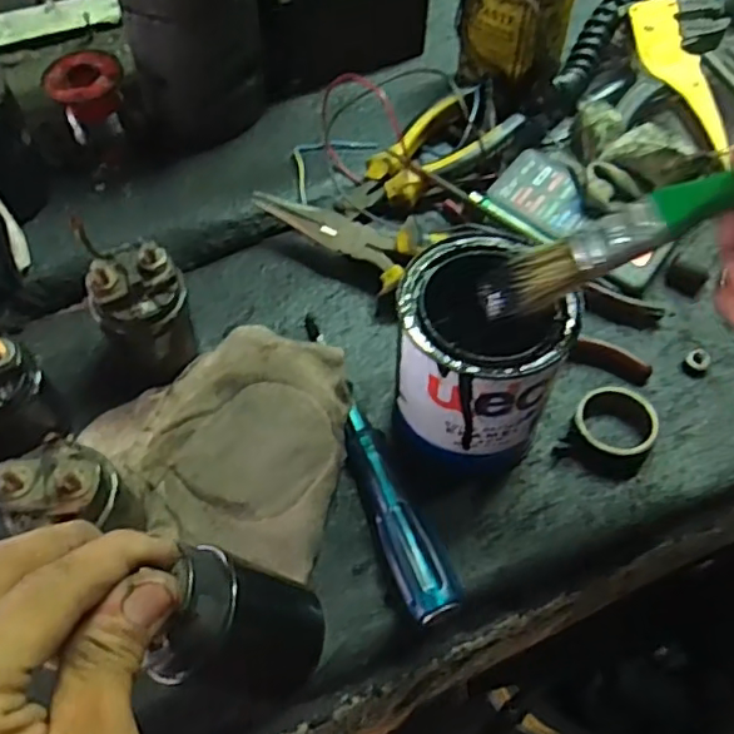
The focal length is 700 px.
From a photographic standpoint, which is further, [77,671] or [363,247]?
[363,247]

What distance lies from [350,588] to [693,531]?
0.196 meters

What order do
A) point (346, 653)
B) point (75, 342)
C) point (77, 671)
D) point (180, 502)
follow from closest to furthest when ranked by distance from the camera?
point (77, 671), point (346, 653), point (180, 502), point (75, 342)

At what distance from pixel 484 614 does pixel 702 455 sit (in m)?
0.151

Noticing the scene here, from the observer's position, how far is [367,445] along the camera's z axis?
377 mm

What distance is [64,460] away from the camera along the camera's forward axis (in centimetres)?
31.4

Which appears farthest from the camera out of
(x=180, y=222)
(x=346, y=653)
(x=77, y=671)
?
(x=180, y=222)

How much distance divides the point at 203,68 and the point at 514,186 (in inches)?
8.76

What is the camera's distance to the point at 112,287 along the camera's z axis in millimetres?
352

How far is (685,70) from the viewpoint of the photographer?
49.3 cm

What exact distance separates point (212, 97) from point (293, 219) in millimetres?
116

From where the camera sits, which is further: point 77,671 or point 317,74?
point 317,74

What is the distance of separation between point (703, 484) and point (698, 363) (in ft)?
0.260

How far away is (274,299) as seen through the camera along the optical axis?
0.449 metres

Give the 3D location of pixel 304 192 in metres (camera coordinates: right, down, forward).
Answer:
(-0.043, -0.122, 0.487)

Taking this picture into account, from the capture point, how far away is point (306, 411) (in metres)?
0.371

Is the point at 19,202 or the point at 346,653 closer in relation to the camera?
the point at 346,653

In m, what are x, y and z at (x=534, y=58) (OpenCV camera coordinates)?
(0.114, -0.211, 0.476)

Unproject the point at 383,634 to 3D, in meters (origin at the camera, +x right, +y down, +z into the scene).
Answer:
(0.008, 0.131, 0.341)

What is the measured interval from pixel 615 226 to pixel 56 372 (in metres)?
0.318

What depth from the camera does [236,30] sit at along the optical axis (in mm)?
457

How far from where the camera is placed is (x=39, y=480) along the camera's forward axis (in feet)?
0.998

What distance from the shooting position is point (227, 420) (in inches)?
15.14
